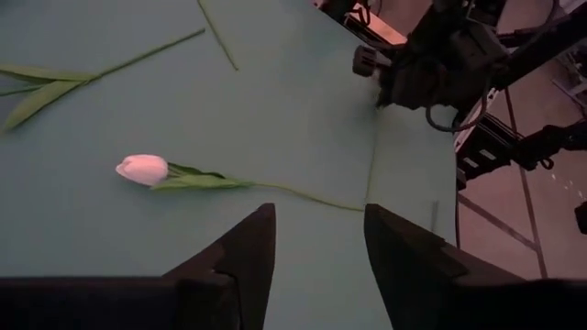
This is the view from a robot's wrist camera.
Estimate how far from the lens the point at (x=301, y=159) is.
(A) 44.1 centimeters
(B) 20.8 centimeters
(A) 44.1 centimeters
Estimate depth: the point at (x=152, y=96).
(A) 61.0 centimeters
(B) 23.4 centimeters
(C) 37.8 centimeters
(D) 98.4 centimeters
(C) 37.8 centimeters
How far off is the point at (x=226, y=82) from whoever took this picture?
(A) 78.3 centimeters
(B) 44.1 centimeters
(B) 44.1 centimeters
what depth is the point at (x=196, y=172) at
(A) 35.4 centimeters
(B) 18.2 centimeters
(A) 35.4 centimeters
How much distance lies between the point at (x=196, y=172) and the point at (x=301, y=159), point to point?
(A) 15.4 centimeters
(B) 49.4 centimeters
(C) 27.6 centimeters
(A) 15.4 centimeters
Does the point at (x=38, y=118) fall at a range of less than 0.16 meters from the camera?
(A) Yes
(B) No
(B) No
